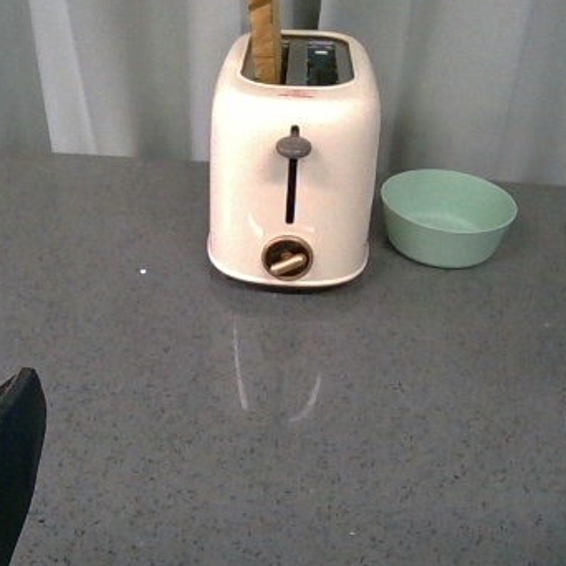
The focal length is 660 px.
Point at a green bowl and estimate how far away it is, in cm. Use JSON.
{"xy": [454, 207], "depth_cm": 65.1}
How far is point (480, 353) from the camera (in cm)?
48.6
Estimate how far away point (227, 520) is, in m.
0.36
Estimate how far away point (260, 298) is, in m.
0.54
